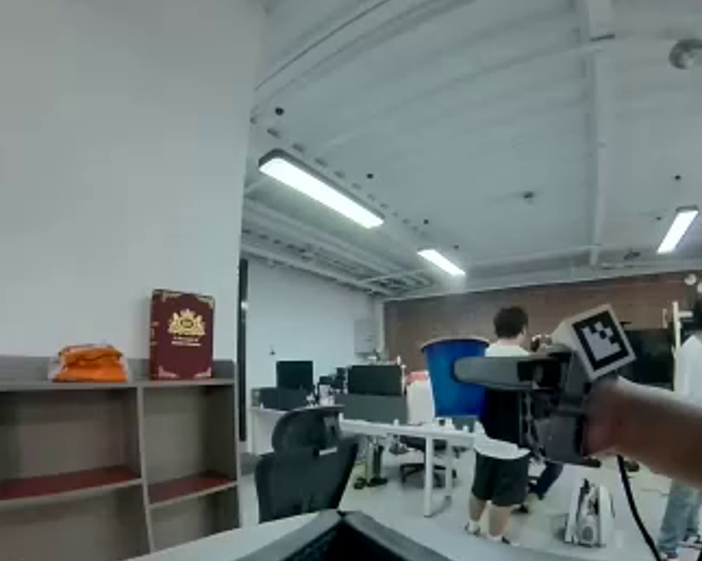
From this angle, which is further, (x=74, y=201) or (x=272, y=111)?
(x=272, y=111)

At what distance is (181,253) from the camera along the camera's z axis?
2.913 ft

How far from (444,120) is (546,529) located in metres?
2.999

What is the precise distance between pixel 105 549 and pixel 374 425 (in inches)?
90.12

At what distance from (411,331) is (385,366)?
221.2 centimetres

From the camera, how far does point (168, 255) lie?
2.803ft

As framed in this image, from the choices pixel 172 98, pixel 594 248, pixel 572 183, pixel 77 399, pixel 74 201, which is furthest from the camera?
pixel 594 248

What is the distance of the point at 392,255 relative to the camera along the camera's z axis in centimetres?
445.9

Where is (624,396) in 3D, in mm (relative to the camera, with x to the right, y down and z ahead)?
(280, 103, 265)

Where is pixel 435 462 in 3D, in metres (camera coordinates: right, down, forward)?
(0.995, 2.023, 3.289)

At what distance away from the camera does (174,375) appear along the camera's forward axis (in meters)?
0.727

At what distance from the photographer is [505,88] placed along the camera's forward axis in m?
1.857

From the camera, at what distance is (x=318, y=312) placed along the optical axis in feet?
14.708

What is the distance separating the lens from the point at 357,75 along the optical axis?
6.008ft

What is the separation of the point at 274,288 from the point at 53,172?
3431 millimetres

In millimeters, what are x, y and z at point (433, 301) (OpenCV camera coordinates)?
(1245, 290, 4908)

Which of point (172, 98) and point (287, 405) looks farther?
point (287, 405)

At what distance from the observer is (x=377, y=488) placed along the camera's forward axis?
2.807m

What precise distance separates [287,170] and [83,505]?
1.863 m

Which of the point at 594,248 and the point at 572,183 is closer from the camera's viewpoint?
the point at 572,183

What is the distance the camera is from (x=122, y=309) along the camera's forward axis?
2.364 ft

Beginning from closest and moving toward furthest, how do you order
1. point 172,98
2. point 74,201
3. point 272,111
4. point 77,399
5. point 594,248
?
point 77,399, point 74,201, point 172,98, point 272,111, point 594,248

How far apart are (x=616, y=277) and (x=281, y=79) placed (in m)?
4.549
